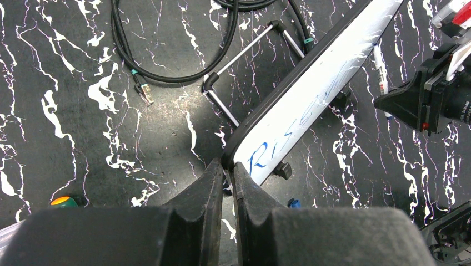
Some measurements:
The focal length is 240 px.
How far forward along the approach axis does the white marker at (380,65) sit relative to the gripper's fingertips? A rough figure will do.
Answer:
approx. 28 centimeters
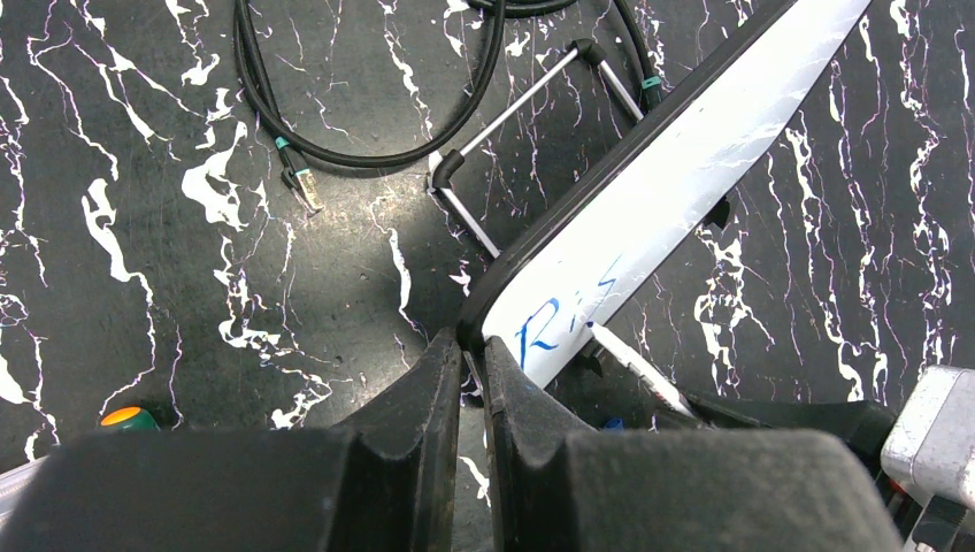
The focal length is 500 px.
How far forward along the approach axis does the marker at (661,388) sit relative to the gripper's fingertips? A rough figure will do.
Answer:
approx. 5 centimeters
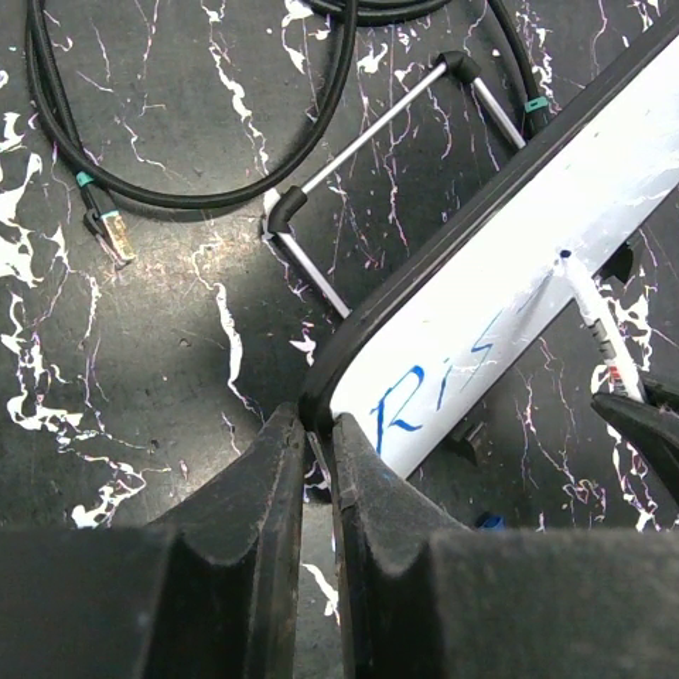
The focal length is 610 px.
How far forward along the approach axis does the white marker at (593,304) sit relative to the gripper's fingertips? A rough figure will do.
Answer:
approx. 8 centimeters
